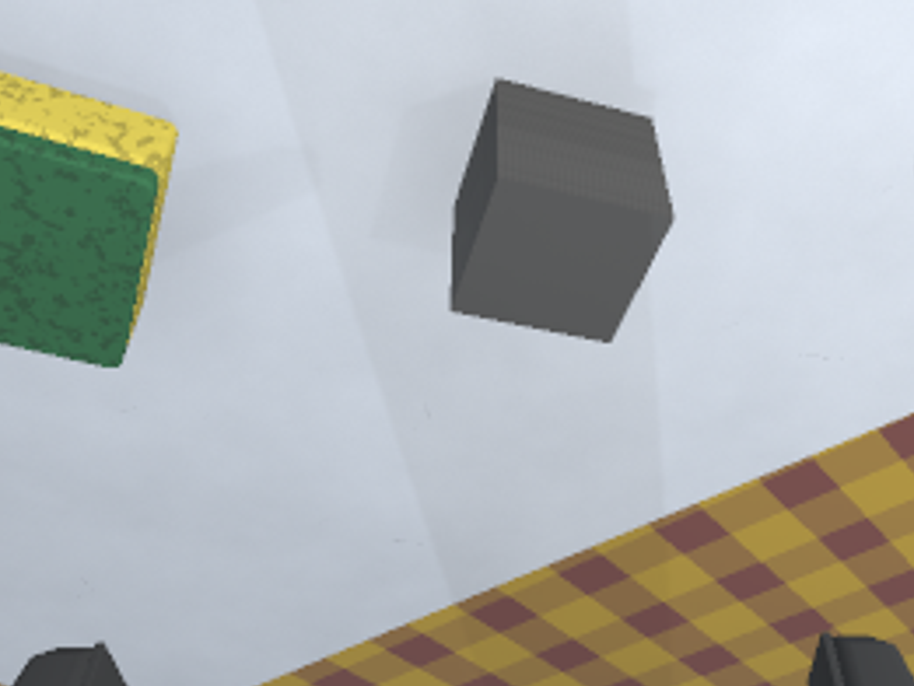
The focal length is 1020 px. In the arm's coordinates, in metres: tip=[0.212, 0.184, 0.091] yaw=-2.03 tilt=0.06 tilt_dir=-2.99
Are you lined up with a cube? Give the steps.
Cube: at (558, 215)
Spot straight below the gripper: (473, 46)
Gap right in the image ~ 0.017 m
Gap up in the image ~ -0.018 m
Image right, in the arm's axes = (cos(yaw), sin(yaw)) = (cos(-2.03), sin(-2.03)) = (-0.443, -0.896)
Image up, in the arm's axes = (-sin(yaw), cos(yaw)) = (0.896, -0.443)
Move = gap right * image right + gap up * image up = 0.017 * (-0.443, -0.896) + (-0.018) * (0.896, -0.443) = (-0.024, -0.007) m
Goal = tip + move = (0.212, 0.184) + (-0.024, -0.007) = (0.188, 0.177) m
Length of the move = sqrt((-0.024)**2 + (-0.007)**2) = 0.025 m
Lined up (within 0.02 m)? 0.025 >= 0.02, so no
